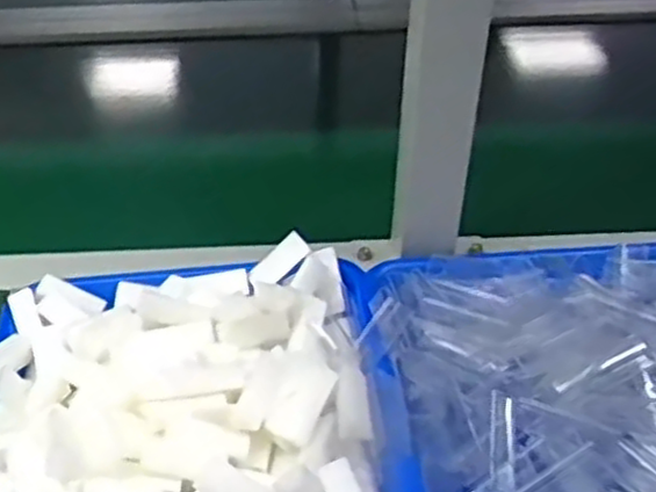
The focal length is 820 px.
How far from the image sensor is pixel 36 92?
6.441 feet

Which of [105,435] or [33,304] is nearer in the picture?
[105,435]

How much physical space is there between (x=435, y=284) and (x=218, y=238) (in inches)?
30.39

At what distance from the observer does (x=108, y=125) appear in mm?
2448

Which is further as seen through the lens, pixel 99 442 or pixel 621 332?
pixel 621 332

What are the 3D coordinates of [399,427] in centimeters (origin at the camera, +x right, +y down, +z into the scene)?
(3.8, 10.0, 44.5)

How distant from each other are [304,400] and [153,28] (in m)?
0.683

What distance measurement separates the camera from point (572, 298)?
499mm

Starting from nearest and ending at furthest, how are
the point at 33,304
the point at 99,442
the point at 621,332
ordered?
the point at 99,442
the point at 621,332
the point at 33,304

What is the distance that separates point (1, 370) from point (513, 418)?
0.965ft

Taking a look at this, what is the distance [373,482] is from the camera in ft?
1.425

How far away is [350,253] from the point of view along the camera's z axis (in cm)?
62.5

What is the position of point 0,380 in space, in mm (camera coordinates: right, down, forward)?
(-190, 78, 459)

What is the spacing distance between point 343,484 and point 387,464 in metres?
0.031

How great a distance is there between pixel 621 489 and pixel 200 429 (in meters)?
0.223

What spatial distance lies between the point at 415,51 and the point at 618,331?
8.18 inches

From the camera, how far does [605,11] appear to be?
40.82 inches

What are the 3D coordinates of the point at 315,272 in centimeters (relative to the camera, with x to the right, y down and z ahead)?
(-1.0, 1.9, 53.9)

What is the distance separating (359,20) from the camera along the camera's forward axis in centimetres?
95.6

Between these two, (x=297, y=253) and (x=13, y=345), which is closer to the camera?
(x=13, y=345)

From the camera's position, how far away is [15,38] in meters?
1.012

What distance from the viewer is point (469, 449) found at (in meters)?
0.445

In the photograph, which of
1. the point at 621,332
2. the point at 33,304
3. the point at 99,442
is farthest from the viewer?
the point at 33,304
